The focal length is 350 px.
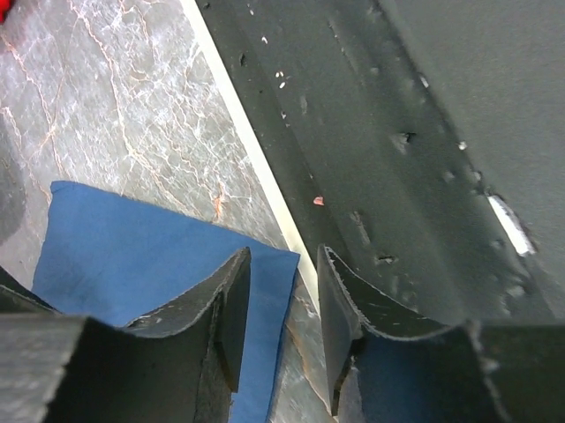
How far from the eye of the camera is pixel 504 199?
0.123m

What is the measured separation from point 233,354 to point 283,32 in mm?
142

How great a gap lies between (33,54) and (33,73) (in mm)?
14

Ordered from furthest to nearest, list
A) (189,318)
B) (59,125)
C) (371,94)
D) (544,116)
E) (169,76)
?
1. (59,125)
2. (169,76)
3. (371,94)
4. (544,116)
5. (189,318)

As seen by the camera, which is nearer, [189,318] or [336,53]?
[189,318]

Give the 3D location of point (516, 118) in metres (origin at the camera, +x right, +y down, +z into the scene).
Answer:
(0.081, -0.033, 0.121)

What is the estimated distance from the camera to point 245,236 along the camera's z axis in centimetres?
17.5

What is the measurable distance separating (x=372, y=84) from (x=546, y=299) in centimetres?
10.3

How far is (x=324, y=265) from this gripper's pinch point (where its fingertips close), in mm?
32

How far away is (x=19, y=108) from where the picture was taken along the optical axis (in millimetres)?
265

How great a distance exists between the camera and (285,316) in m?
0.168

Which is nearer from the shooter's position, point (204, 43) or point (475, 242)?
point (475, 242)

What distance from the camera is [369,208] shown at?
14.7cm

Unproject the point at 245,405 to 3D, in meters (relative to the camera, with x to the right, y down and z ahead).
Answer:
(-0.021, 0.100, 0.177)

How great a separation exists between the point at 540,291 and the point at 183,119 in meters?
0.182

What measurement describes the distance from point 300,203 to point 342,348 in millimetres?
93

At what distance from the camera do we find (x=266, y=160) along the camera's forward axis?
17.1 centimetres

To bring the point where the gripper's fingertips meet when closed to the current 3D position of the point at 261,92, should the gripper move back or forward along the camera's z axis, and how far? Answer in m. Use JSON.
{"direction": "forward", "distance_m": 0.020}

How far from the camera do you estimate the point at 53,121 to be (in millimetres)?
247

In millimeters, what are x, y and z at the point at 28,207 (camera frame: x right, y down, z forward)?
(-199, -4, 264)

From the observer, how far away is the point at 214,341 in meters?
0.075

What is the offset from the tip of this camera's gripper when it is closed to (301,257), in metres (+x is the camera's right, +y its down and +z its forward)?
(0.008, 0.003, 0.015)

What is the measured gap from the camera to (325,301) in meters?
0.111

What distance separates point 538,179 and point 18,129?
335 mm

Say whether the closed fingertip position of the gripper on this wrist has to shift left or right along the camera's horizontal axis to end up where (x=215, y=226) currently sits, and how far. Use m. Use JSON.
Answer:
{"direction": "left", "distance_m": 0.036}

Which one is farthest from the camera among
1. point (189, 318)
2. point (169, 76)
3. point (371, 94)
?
point (169, 76)
